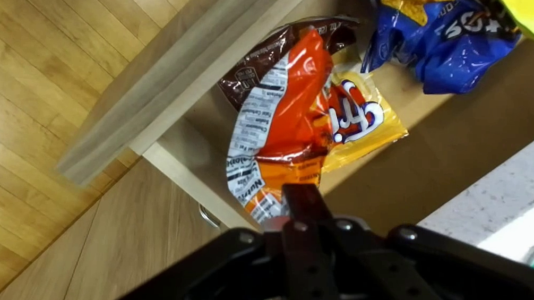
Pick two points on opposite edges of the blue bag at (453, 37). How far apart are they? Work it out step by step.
Real span ≈ 9.2 cm
Edge pixels: (370, 37), (522, 37)
Apparent span = 522 − 370 = 152 px
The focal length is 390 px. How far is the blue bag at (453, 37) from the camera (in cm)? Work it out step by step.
Distance = focal length × real span ÷ apparent span = 390 × 9.2 ÷ 152 = 23.6 cm
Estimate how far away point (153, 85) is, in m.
0.201
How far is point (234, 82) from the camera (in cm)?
28.9
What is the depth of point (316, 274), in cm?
9.7
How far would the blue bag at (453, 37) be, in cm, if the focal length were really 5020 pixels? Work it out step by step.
Distance = focal length × real span ÷ apparent span = 5020 × 9.2 ÷ 152 = 303.8 cm
